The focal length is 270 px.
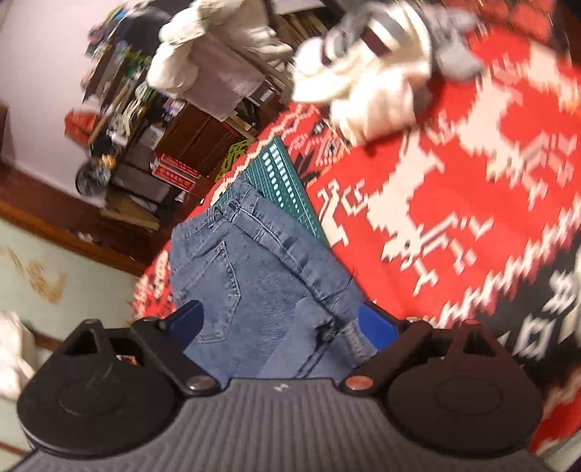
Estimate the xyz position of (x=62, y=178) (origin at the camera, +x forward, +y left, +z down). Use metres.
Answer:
(2.073, 2.262, -0.624)

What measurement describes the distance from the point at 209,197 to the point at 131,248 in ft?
7.581

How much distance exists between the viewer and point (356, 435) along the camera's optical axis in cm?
3.9

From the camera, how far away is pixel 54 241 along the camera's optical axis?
1.404 metres

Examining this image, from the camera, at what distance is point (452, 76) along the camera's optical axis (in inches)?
7.61

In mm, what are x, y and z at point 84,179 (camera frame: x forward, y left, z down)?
(1994, 1832, -548)

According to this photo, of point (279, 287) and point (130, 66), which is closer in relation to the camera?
point (279, 287)

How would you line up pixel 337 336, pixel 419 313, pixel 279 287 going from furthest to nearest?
1. pixel 279 287
2. pixel 337 336
3. pixel 419 313

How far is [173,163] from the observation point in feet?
6.671

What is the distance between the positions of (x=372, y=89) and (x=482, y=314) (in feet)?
0.666

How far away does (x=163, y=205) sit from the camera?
7.875 ft

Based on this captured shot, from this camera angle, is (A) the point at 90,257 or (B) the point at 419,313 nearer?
(B) the point at 419,313

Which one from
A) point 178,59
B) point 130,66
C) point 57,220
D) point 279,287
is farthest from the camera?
point 57,220

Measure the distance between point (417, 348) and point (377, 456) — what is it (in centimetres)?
4.3

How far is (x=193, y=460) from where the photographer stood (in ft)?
0.105

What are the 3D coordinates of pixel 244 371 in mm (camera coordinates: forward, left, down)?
(266, 39, 145)

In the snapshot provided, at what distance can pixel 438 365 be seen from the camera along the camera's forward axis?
0.179ft

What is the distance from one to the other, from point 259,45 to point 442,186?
0.950m

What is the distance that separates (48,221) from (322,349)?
271.2 centimetres

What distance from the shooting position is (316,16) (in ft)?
3.960

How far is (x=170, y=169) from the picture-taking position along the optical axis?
6.804 feet

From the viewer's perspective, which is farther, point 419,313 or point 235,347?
point 235,347

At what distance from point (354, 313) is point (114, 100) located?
2224mm
